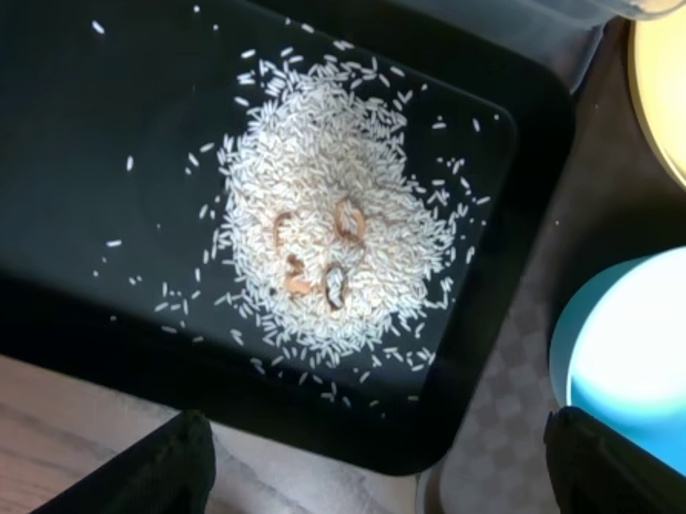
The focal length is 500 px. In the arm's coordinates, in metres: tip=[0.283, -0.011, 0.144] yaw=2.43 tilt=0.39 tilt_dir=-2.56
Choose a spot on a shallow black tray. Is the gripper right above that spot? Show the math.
Shallow black tray: pixel (9, 313)
Spot straight below the gripper: (340, 306)
Offset right in the picture ≈ -0.152 m
Offset up in the picture ≈ -0.003 m
Picture right, in the arm's axes = (cos(yaw), sin(yaw)) = (cos(2.43), sin(2.43)) = (-0.757, 0.653)
Picture up, in the arm's axes = (-sin(yaw), cos(yaw)) = (-0.653, -0.757)
Move = offset right × picture right + offset up × picture up = -0.152 × (-0.757, 0.653) + (-0.003) × (-0.653, -0.757) = (0.117, -0.097) m
Goal = tip + move = (0.283, -0.011) + (0.117, -0.097) = (0.400, -0.108) m
Distance to move = √(0.117² + (-0.097)²) = 0.152 m
Lined up (within 0.02 m)? 0.152 ≥ 0.02, so no
